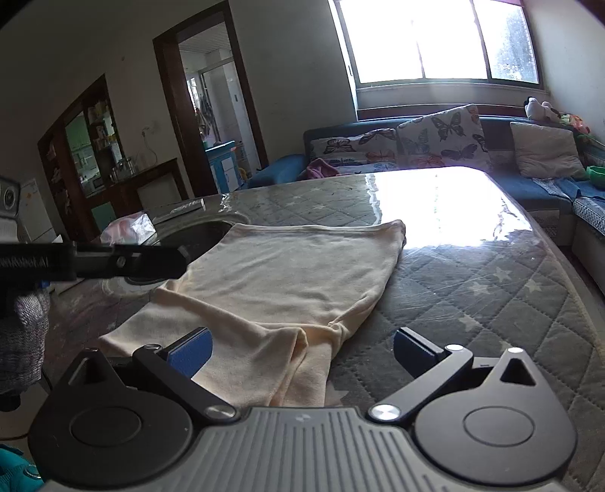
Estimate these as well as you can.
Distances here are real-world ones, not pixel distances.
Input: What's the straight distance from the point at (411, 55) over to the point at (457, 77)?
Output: 1.6 ft
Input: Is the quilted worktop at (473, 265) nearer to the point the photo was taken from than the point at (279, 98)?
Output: yes
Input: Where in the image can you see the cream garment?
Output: (287, 272)
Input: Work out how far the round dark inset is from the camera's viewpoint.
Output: 1.7 ft
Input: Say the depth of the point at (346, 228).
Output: 1.3 ft
